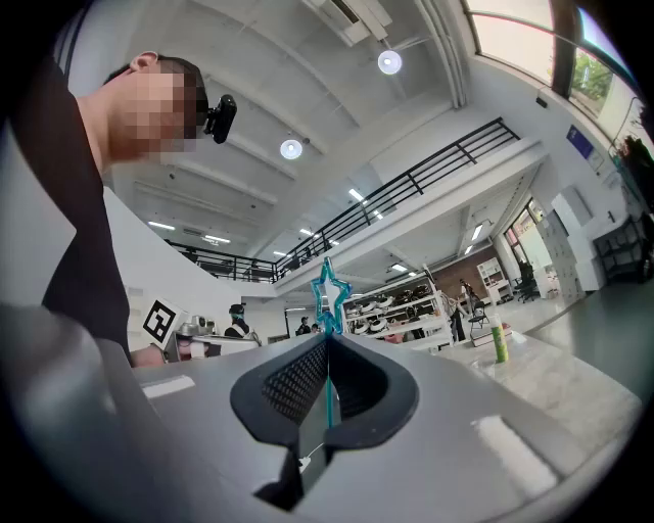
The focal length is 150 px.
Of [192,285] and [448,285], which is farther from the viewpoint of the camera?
[448,285]

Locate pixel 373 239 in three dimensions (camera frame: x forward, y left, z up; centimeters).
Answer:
(308.6, -90.9, 37.7)

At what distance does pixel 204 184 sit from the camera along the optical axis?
4.416 m

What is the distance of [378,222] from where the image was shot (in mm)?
2973

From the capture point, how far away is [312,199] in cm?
497.7

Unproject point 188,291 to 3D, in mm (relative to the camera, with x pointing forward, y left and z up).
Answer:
(2045, 2375, -571)

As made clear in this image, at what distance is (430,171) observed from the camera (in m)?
2.641

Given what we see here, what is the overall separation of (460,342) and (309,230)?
22.585 feet

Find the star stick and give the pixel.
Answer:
(329, 297)

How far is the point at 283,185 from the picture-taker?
5.599m

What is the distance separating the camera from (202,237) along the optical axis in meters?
6.226

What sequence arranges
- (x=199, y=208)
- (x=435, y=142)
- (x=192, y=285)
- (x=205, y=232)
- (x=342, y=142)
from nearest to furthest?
(x=192, y=285), (x=435, y=142), (x=342, y=142), (x=199, y=208), (x=205, y=232)

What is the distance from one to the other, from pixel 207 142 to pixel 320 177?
382.7 centimetres

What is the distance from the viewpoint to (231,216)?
19.655ft

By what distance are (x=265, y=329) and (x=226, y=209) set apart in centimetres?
512.5

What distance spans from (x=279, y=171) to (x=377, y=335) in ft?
19.145

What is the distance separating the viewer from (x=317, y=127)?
393.9cm
